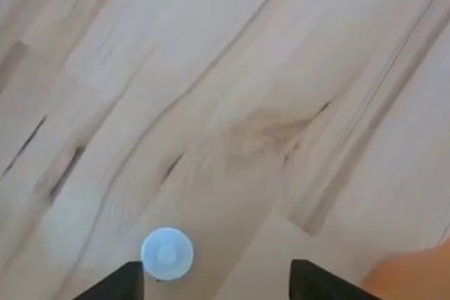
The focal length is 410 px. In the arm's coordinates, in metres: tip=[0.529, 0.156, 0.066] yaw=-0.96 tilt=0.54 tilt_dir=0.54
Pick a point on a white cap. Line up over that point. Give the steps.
White cap: pixel (167, 251)
Going straight down, the gripper lands at: (201, 284)
Error right in the picture ≈ -0.014 m
Error up in the picture ≈ 0.013 m
Picture right, in the arm's axes = (cos(yaw), sin(yaw)) = (cos(-0.96), sin(-0.96)) = (0.574, -0.819)
Picture up, in the arm's axes = (-sin(yaw), cos(yaw)) = (0.819, 0.574)
Move = error right × picture right + error up × picture up = -0.014 × (0.574, -0.819) + 0.013 × (0.819, 0.574) = (0.003, 0.019) m
New position = tip + move = (0.529, 0.156) + (0.003, 0.019) = (0.532, 0.175) m
Length of the move = √(0.003² + 0.019²) = 0.019 m
Lined up before moving (within 0.02 m)? 0.019 < 0.02, so yes
